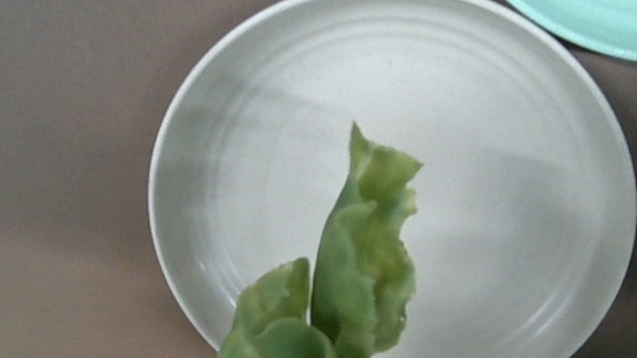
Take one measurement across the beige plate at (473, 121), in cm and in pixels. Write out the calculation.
Actual span ≈ 19.3 cm
Opposite edges: (177, 91), (614, 297)
Span in pixels = sqrt((614 - 177)^2 + (297 - 91)^2) = 483 px
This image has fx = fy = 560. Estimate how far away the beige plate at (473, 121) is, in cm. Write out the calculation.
Depth = focal length * actual span / span in pixels = 560 * 19.3 / 483 = 22.4 cm
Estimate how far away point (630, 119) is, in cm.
22.4
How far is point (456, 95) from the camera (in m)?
0.22
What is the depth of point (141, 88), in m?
0.24
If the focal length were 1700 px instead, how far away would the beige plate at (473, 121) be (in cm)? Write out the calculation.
Depth = focal length * actual span / span in pixels = 1700 * 19.3 / 483 = 67.9 cm
